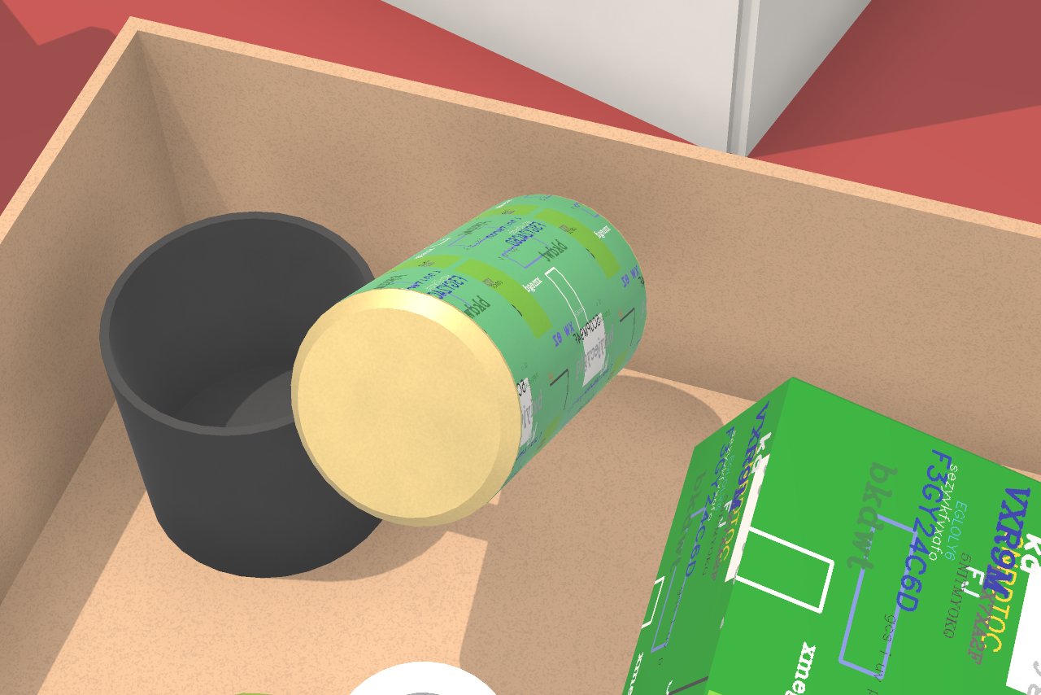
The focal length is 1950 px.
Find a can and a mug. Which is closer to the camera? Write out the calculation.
Can: at (467, 359), depth ≈ 49.9 cm
Mug: at (231, 366), depth ≈ 68.7 cm
Compare the depths: 49.9 < 68.7
Answer: can
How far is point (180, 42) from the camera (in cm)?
63.2
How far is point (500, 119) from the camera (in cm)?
61.0
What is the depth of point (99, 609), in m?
0.640
